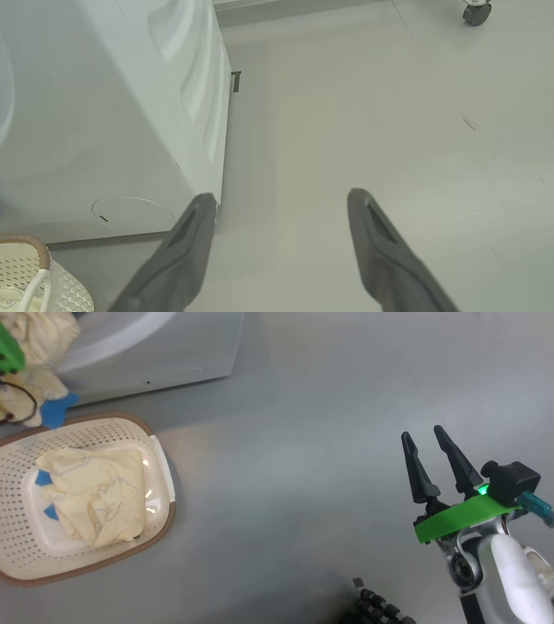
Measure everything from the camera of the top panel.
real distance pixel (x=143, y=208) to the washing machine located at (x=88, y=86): 9 inches.
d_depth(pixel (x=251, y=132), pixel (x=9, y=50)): 16 inches.
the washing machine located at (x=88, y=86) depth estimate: 12 inches.
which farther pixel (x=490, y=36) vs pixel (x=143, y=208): Pixel (x=490, y=36).
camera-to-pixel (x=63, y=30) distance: 10 inches.
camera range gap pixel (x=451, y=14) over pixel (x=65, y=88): 21 inches.
